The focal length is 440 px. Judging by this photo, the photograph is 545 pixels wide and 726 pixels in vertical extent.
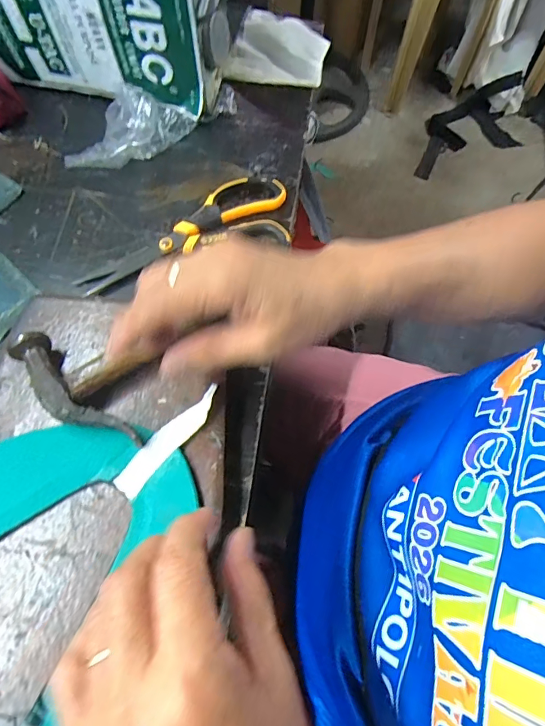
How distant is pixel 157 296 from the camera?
0.237m

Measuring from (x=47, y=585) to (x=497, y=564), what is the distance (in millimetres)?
254

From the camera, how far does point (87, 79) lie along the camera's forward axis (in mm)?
449

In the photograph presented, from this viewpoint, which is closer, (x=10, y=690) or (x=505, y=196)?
(x=10, y=690)

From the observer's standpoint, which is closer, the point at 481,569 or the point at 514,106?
the point at 481,569

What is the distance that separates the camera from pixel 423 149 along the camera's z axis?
1.427 meters

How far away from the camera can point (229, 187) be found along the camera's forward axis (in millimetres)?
421

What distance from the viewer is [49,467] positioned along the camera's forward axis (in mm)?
300

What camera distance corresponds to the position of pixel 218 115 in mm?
463

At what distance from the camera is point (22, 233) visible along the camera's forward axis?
402 millimetres

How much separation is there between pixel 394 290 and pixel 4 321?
1.019ft

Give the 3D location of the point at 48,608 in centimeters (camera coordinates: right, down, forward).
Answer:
(-13.5, 14.8, 26.6)

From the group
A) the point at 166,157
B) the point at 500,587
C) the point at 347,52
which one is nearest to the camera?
the point at 500,587

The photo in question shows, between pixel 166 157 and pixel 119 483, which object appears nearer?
pixel 119 483

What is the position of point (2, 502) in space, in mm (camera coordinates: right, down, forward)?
(-178, 92, 291)

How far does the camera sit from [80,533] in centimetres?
28.5

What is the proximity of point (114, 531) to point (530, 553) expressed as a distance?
0.773 ft

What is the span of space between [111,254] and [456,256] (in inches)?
11.23

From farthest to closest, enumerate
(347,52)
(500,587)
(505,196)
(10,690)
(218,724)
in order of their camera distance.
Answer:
(347,52), (505,196), (10,690), (500,587), (218,724)

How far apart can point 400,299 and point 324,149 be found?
4.326 ft

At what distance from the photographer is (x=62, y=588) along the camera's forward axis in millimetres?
271

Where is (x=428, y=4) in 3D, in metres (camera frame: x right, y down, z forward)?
(0.434, -0.999, 1.231)

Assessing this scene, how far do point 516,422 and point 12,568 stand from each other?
30.1 cm
